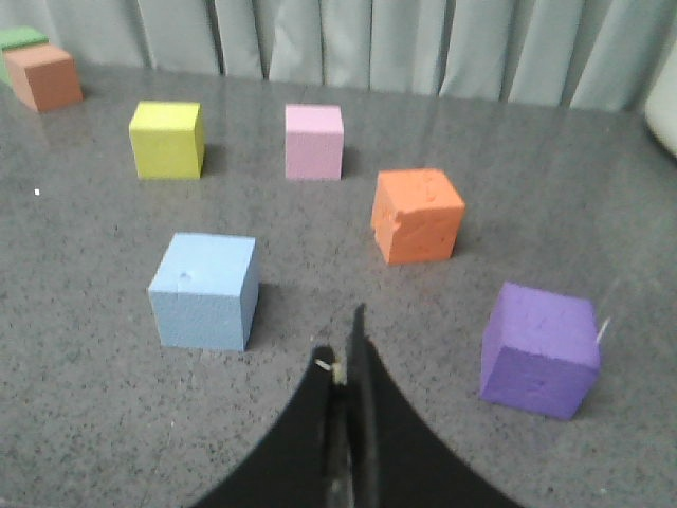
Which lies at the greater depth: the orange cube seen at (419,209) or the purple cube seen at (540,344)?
The orange cube
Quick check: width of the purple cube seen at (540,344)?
0.076 m
